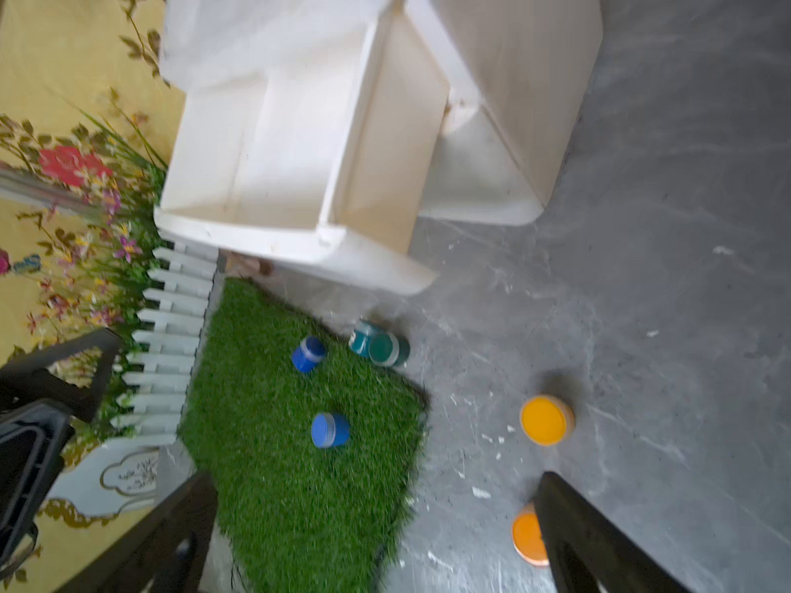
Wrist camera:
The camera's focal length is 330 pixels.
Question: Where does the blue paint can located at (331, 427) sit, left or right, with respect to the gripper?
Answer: Left.

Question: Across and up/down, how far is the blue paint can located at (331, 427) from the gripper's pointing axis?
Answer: Left by 4.4 centimeters, down by 20.1 centimeters.

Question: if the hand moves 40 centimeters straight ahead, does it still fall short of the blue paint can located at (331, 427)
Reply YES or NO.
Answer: NO.

